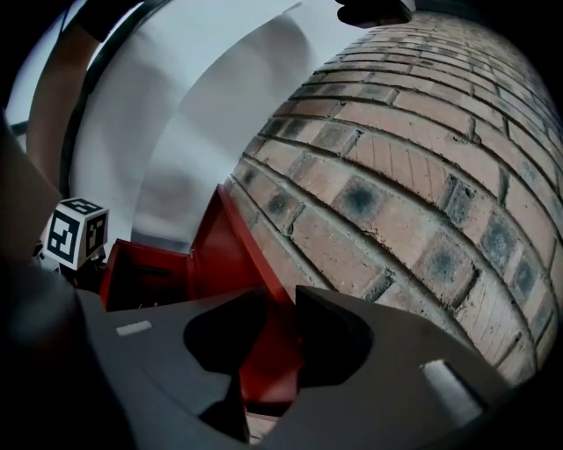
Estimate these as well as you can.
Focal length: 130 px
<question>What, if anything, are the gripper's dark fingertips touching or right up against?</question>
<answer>a red object</answer>
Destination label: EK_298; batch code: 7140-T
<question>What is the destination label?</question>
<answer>EK_298</answer>
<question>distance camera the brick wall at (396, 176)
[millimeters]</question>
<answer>104</answer>
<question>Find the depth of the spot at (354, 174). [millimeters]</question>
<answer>131</answer>
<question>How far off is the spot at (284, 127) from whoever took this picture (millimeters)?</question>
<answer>233</answer>
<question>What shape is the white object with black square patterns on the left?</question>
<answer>a cube</answer>
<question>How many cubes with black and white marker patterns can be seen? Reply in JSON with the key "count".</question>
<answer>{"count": 1}</answer>
